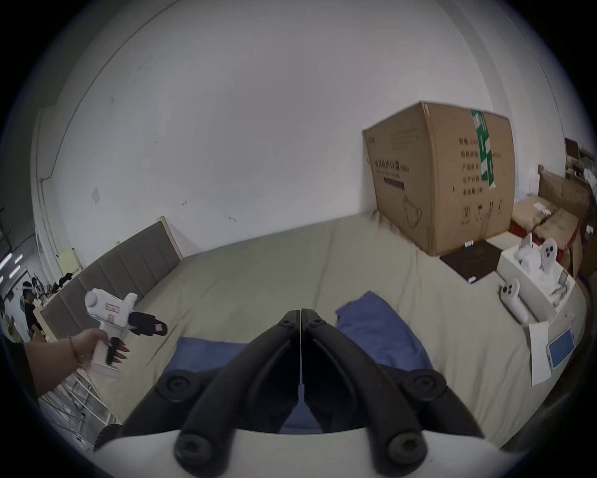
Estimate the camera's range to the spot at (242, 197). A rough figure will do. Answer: approx. 42 inches
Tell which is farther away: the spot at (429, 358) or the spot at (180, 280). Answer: the spot at (180, 280)
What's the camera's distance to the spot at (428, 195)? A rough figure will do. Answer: approx. 18 inches
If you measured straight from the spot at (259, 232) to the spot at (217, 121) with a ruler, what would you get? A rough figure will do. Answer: approx. 31 inches
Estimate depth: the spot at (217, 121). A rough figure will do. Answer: approx. 34 inches
